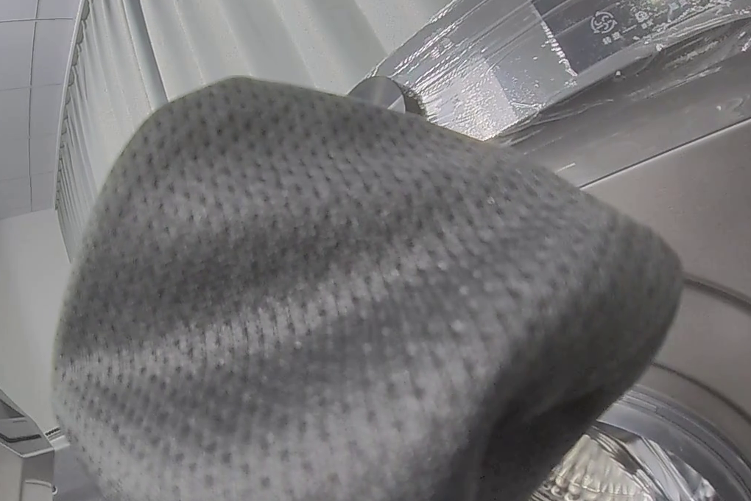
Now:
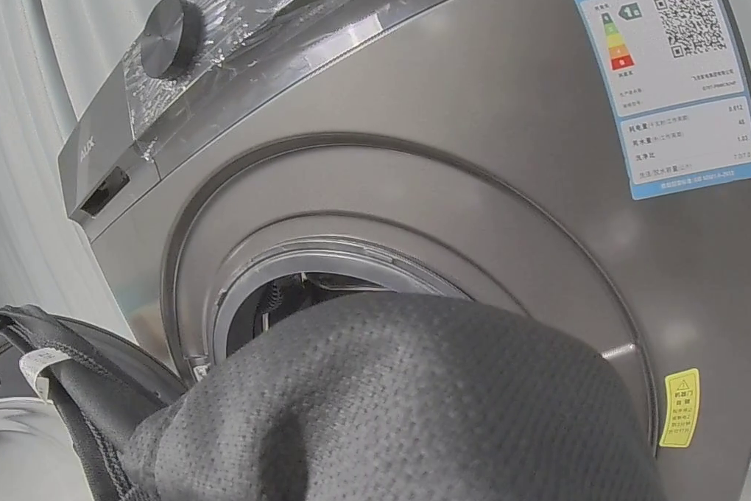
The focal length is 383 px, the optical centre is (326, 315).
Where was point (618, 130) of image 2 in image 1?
out of view
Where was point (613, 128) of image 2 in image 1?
out of view
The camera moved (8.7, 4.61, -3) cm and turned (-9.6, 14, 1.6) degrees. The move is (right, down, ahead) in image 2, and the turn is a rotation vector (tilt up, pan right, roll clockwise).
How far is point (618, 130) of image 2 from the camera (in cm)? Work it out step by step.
Same point in image 1: out of view, so can't triangulate
Depth ~ 13.5 cm
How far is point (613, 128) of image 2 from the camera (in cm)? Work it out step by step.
Same point in image 1: out of view, so can't triangulate
Depth ~ 13.5 cm
